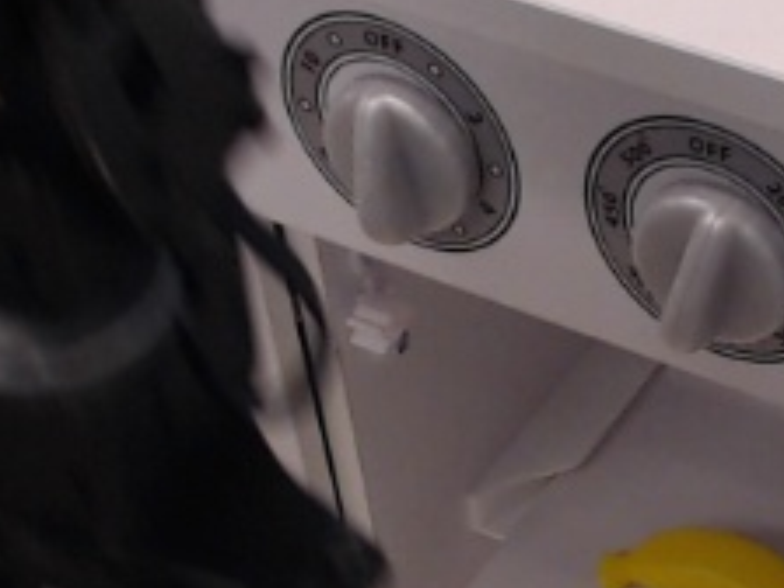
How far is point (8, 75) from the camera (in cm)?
24.8
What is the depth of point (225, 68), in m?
0.293
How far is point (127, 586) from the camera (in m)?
0.350
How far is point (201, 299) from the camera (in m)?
0.327
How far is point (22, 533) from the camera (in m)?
0.334
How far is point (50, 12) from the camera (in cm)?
24.8
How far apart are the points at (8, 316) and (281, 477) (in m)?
0.060
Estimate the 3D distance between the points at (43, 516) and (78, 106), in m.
0.090
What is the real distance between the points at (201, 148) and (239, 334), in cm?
5.6
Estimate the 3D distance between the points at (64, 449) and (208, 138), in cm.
5.4
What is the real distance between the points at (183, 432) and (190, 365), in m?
0.011
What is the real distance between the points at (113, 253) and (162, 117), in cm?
2.4
